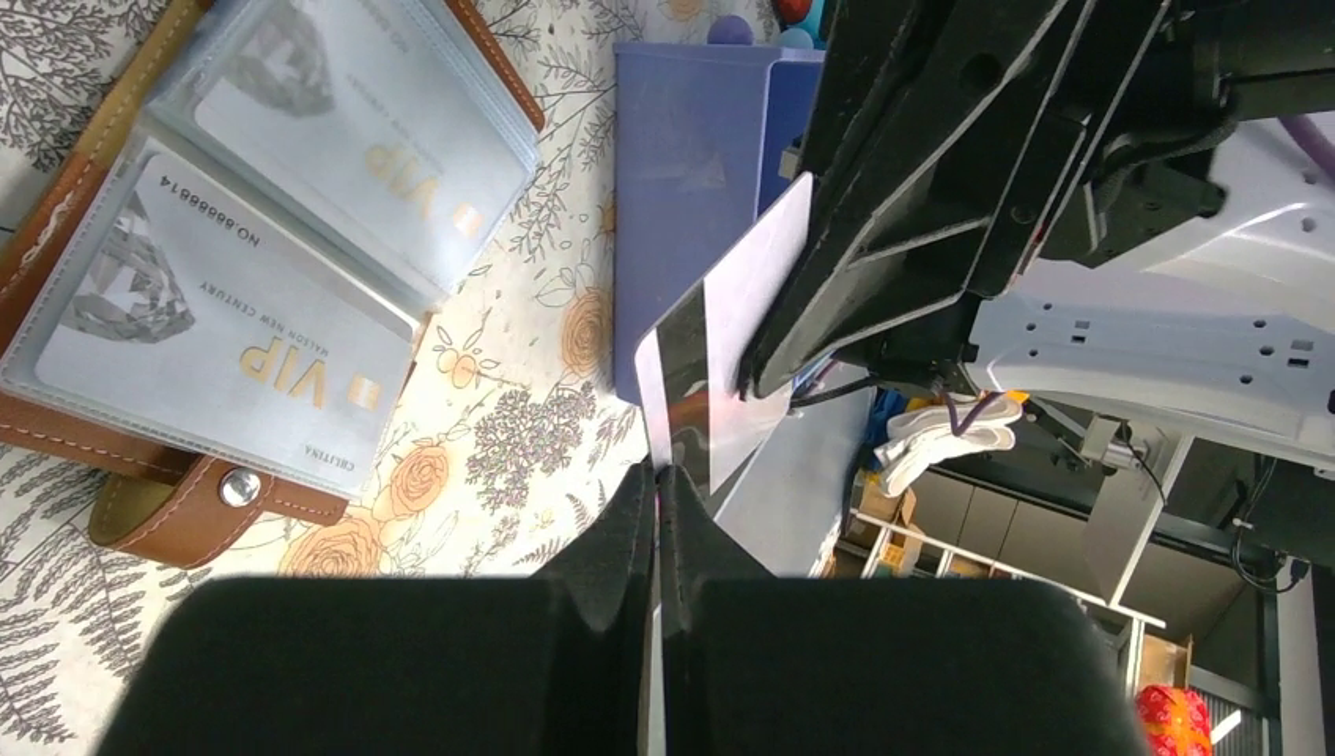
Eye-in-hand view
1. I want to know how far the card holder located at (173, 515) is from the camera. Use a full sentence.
The distance from the camera to the card holder located at (173, 515) is 15.5 cm.
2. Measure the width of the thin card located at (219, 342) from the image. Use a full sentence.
The breadth of the thin card located at (219, 342) is about 5.6 cm.
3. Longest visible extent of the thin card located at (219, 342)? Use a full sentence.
The true length of the thin card located at (219, 342), not its pixel size, is 8.5 cm.
